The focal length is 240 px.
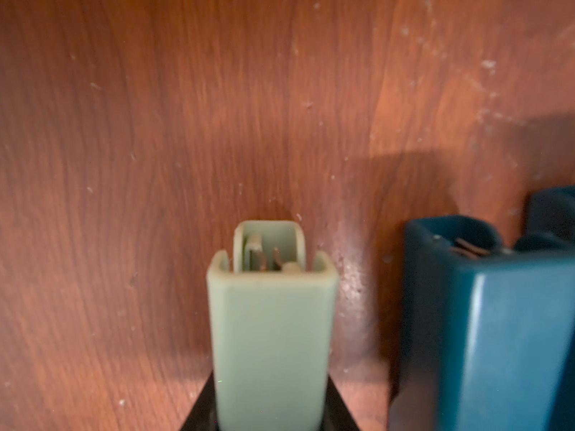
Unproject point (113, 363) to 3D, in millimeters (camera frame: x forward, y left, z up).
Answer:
(94, 72, -57)

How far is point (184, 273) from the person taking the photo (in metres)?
0.086

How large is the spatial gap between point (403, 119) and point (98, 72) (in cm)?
9.3

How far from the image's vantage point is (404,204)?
0.272 feet

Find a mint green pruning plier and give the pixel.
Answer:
(271,328)

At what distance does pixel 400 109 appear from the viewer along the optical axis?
76mm

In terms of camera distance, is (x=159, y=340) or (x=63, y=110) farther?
(x=159, y=340)

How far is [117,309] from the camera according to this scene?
0.290ft

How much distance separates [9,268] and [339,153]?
12.6cm

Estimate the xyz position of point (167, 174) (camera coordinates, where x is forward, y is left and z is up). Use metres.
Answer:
(0.077, 0.040, 0.013)

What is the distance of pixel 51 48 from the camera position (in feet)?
0.219

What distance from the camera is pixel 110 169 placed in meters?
0.076

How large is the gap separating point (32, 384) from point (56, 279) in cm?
5.2

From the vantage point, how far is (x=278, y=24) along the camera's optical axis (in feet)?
0.225

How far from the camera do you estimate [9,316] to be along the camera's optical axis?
87 millimetres

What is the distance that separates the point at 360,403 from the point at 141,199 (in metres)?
0.116

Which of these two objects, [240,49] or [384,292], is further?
[384,292]
